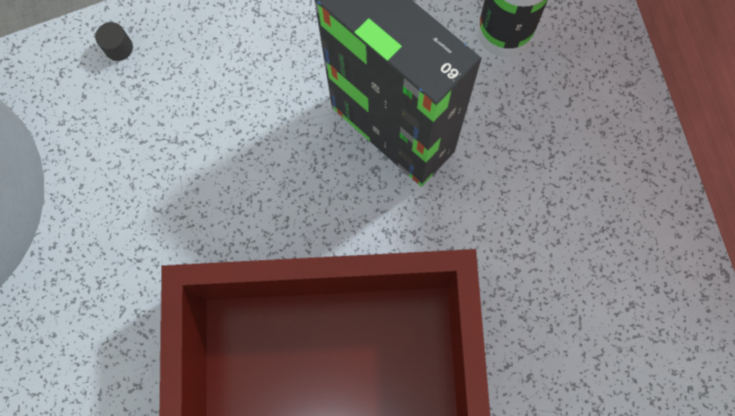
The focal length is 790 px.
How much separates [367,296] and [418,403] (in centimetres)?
8.2

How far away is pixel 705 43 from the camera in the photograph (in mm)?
535

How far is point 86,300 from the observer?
573mm

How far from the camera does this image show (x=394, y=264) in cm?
50.0

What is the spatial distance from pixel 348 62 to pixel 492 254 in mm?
184

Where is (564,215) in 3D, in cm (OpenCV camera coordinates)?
(14.5, 0.5, 58.3)

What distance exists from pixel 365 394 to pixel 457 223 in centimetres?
14.0

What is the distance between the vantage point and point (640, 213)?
0.583 metres

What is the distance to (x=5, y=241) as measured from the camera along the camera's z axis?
548mm

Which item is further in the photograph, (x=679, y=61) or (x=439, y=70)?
(x=679, y=61)

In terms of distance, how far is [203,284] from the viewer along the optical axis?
502mm

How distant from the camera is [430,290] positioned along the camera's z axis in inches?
22.37

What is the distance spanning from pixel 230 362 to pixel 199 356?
2.8 cm

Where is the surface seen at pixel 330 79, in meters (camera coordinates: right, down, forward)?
(-0.025, -0.089, 0.546)

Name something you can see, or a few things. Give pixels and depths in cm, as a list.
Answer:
- box (398,79): 44.4 cm
- cap (113,41): 60.0 cm

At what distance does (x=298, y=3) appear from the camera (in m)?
0.629

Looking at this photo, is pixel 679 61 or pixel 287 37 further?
pixel 287 37
